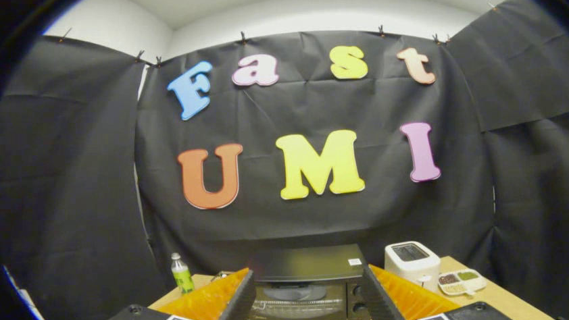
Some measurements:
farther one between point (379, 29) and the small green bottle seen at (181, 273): Point (379, 29)
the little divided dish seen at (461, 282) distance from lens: 39.4 centimeters
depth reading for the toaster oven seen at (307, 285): 39.0 centimeters
